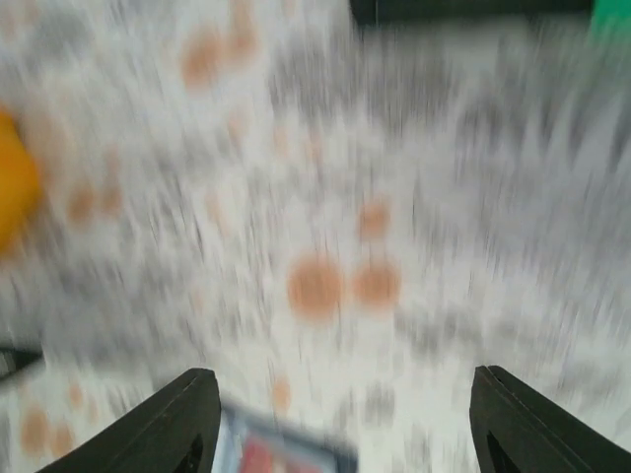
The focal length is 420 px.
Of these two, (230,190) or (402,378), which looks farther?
(230,190)

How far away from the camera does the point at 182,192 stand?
0.333 m

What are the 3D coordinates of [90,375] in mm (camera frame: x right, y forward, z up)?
(-179, 345, -111)

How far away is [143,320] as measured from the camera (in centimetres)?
32.7

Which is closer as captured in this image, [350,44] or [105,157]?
[350,44]

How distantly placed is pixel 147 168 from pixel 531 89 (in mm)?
292

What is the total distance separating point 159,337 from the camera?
31.6cm

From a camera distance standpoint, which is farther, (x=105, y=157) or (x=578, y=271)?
(x=105, y=157)

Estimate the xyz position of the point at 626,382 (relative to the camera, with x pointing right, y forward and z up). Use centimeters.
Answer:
(13.5, 17.4, -6.4)

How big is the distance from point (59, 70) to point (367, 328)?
17.28 inches

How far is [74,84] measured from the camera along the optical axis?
44.3 cm

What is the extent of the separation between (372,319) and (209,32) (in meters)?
0.273

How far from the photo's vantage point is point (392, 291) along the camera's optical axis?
234mm

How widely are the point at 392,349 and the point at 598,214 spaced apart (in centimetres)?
12.2

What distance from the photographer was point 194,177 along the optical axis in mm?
330

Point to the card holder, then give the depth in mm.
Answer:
(281, 454), 248 mm

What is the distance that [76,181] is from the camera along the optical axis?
0.407 metres

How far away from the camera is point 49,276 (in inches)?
15.67
